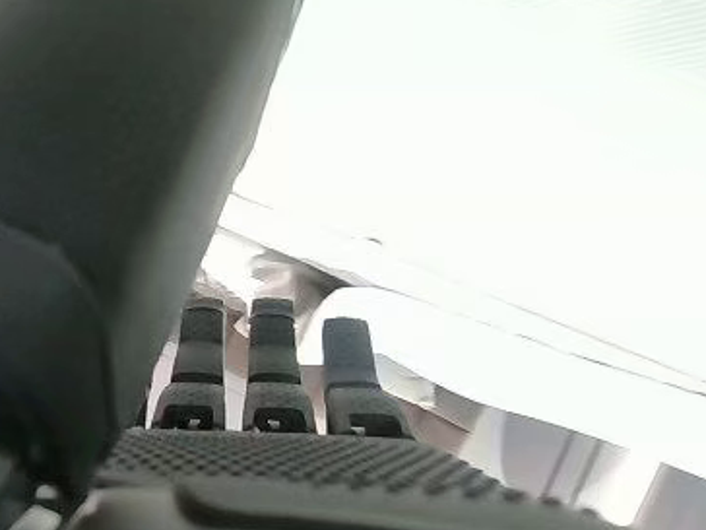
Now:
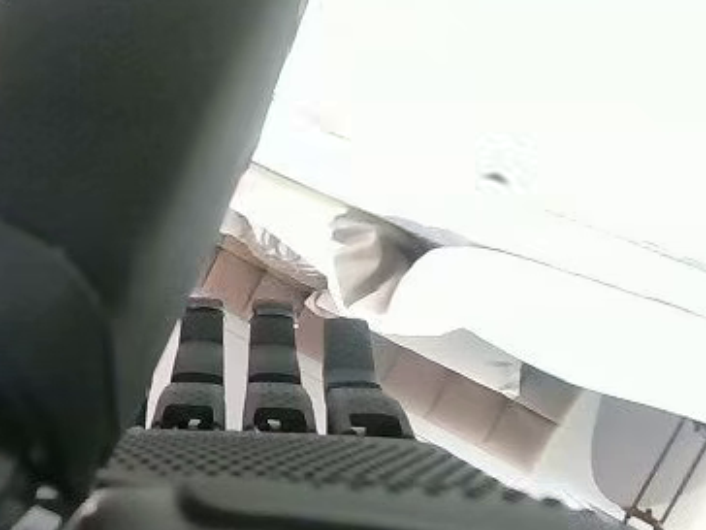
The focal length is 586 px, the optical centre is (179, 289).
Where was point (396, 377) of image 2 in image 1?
hidden
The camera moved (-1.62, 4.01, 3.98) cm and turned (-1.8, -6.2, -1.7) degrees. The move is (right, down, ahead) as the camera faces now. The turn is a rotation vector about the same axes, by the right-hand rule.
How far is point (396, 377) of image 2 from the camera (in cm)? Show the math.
In image 1: hidden, so can't triangulate
Estimated depth ≈ 234.1 cm
